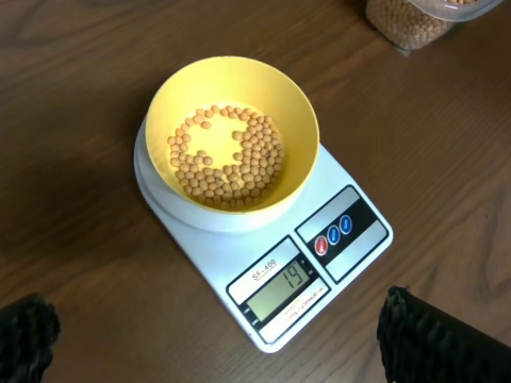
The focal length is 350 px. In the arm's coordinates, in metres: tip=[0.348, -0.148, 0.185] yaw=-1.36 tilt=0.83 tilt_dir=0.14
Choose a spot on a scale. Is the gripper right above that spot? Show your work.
Scale: pixel (277, 269)
Going straight down, the gripper lands at: (197, 320)
Gap right in the picture: about 0.060 m
Gap up in the picture: about 0.038 m
Picture right, in the arm's axes = (cos(yaw), sin(yaw)) = (cos(-1.36), sin(-1.36)) = (0.209, -0.978)
Picture up, in the arm's axes = (-sin(yaw), cos(yaw)) = (0.978, 0.209)
Move = gap right * picture right + gap up * picture up = 0.060 * (0.209, -0.978) + 0.038 * (0.978, 0.209) = (0.050, -0.051) m
Target = tip + move = (0.348, -0.148) + (0.050, -0.051) = (0.398, -0.199) m
Distance to move = sqrt(0.050^2 + (-0.051)^2) = 0.071 m
Lined up (within 0.02 m)? 0.071 >= 0.02, so no
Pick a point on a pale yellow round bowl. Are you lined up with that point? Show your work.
Pale yellow round bowl: pixel (220, 81)
Going straight down, the gripper lands at: (197, 320)
Gap right in the picture: about 0.010 m
Gap up in the picture: about 0.178 m
Picture right, in the arm's axes = (cos(yaw), sin(yaw)) = (cos(-1.36), sin(-1.36)) = (0.209, -0.978)
Picture up, in the arm's axes = (-sin(yaw), cos(yaw)) = (0.978, 0.209)
Move = gap right * picture right + gap up * picture up = 0.010 * (0.209, -0.978) + 0.178 * (0.978, 0.209) = (0.176, 0.027) m
Target = tip + move = (0.348, -0.148) + (0.176, 0.027) = (0.524, -0.121) m
Distance to move = sqrt(0.176^2 + 0.027^2) = 0.178 m
Lined up (within 0.02 m)? 0.178 >= 0.02, so no
